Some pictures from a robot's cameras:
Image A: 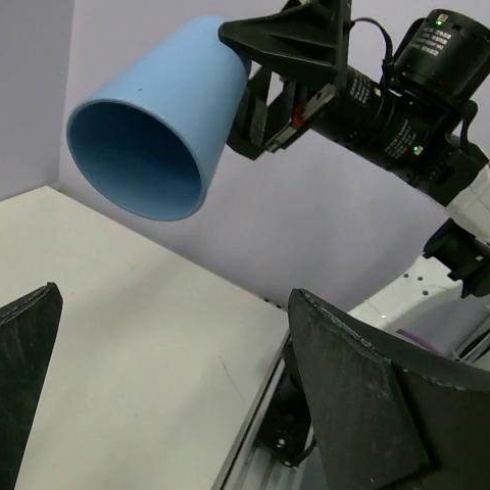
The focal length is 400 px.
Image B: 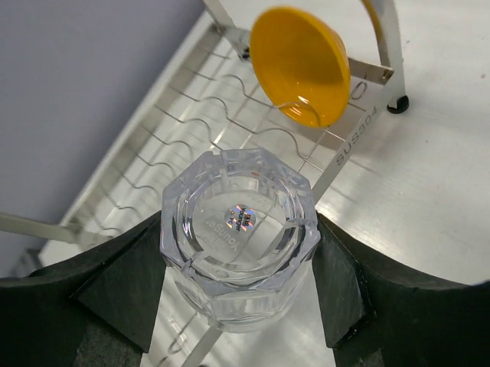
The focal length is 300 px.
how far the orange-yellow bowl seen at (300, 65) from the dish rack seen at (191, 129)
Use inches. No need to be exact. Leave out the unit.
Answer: 9
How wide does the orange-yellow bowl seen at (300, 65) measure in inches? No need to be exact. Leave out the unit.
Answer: 5
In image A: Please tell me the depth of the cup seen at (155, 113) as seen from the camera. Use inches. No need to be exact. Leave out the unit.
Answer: 8
